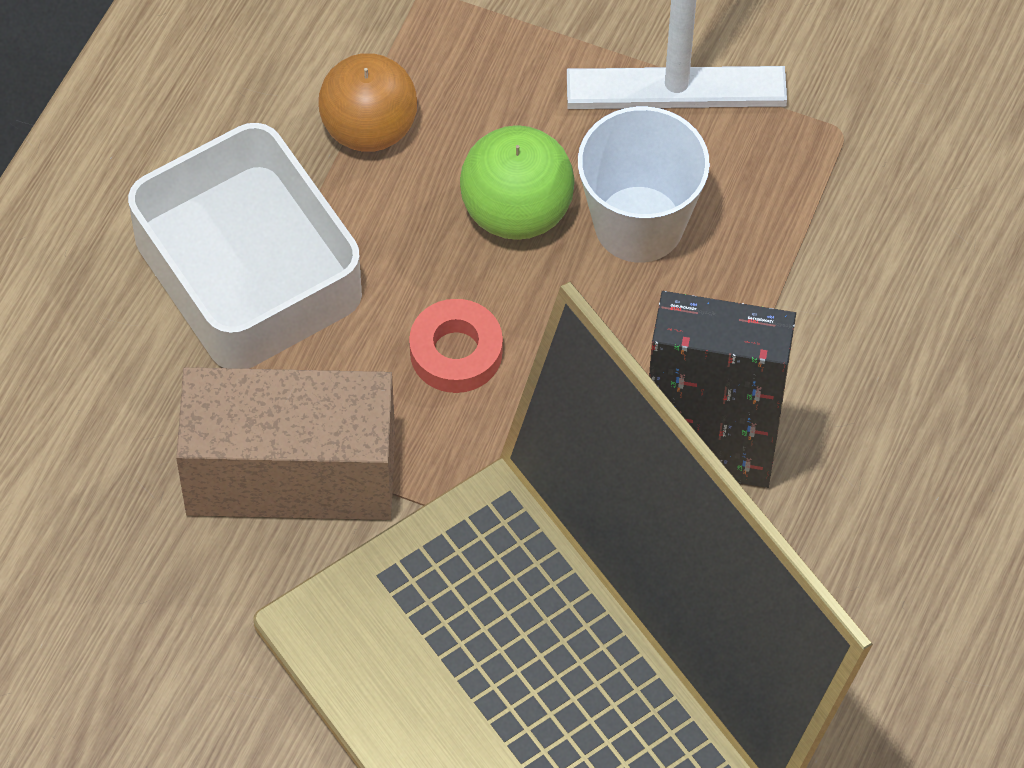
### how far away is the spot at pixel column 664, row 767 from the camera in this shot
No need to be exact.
7 ft

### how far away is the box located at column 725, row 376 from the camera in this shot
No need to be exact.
7 ft

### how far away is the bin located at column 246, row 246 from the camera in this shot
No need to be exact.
8 ft

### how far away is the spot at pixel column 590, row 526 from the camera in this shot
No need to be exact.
8 ft

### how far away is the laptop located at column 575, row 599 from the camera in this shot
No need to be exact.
8 ft

